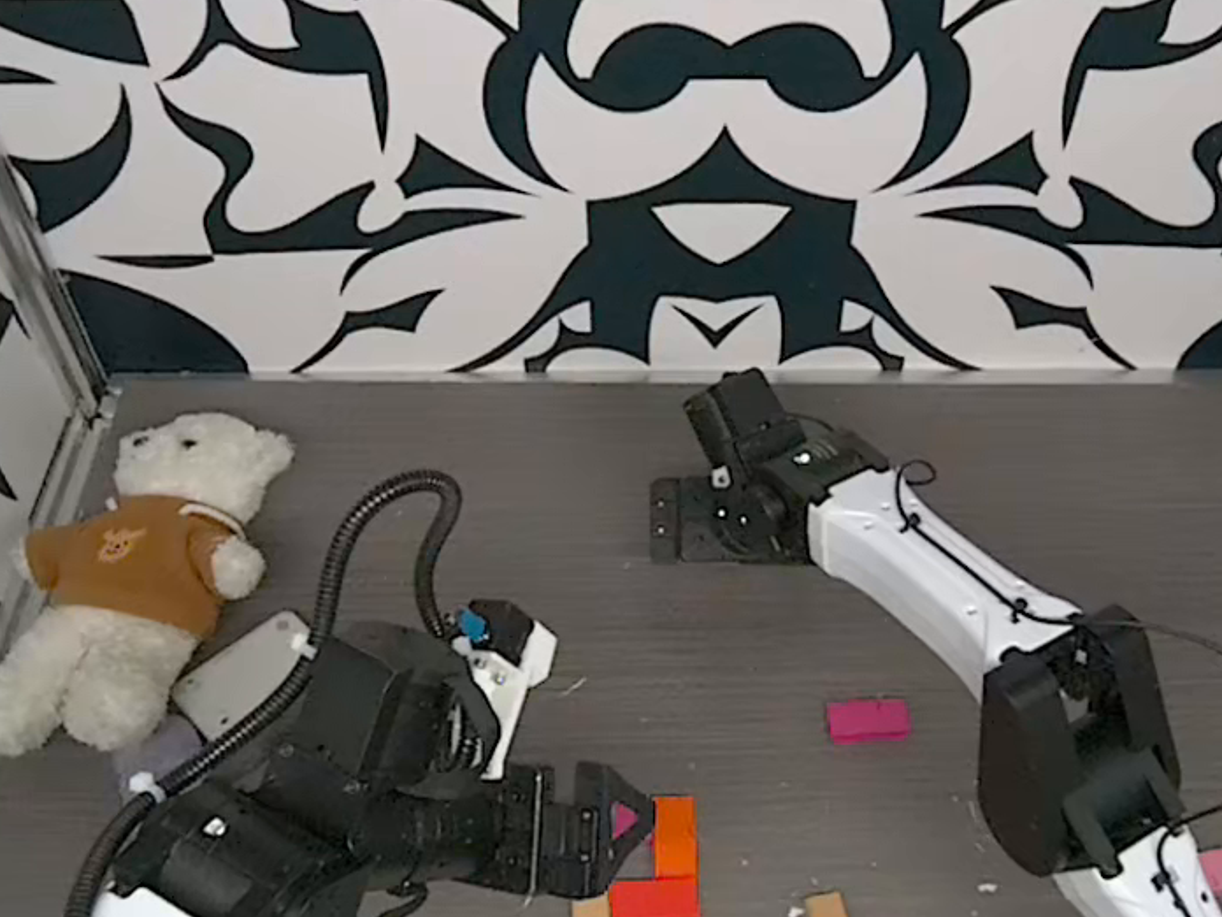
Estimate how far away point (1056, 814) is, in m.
0.691
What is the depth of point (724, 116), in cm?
107.4
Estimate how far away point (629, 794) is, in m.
0.710
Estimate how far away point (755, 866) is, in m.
0.935
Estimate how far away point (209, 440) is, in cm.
106.7
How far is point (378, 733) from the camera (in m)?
0.582
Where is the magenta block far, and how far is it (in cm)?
(854, 719), 100.0 cm
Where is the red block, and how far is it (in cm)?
(666, 902), 91.3 cm
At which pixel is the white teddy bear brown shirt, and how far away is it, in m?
(132, 585), 0.996 m
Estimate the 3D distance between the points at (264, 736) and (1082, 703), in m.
0.443
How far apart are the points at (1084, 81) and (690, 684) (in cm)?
56.6
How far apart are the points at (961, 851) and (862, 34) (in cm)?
61.3
